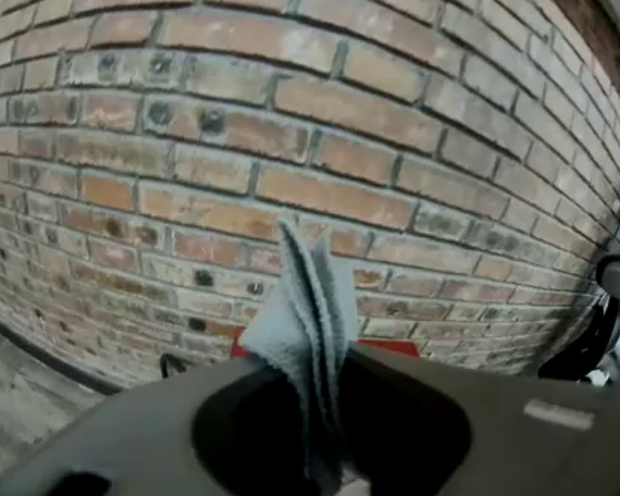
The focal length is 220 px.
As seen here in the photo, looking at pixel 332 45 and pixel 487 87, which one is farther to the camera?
pixel 487 87

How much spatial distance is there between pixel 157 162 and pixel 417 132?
36.5 centimetres

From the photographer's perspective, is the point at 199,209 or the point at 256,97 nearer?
the point at 256,97

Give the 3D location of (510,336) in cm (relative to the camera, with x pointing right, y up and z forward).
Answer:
(61.0, -28.2, 53.3)

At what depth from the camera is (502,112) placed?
10.01 inches

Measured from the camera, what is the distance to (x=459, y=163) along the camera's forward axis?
293 mm

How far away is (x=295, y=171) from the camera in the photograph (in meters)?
0.290

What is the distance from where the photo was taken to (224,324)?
1.344ft

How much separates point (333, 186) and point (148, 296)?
15.27 inches

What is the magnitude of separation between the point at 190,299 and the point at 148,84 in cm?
34.7

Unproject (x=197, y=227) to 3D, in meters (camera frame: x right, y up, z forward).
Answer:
(-0.168, 0.029, 0.317)

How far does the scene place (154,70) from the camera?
0.692ft

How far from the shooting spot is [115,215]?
29.7 cm

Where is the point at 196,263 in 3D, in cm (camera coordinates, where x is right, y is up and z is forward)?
(-18.4, -2.7, 34.6)

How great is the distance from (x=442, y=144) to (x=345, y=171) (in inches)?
5.99

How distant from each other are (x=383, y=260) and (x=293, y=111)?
0.867 ft

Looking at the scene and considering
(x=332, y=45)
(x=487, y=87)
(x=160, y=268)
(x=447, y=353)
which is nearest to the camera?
(x=332, y=45)

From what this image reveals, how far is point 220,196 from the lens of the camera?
0.298 m

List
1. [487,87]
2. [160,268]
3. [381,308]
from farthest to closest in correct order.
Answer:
[381,308], [160,268], [487,87]

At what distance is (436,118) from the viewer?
262mm

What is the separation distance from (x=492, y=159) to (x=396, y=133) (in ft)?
0.594

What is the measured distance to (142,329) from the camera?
0.412 metres

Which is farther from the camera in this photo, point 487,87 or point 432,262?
point 432,262
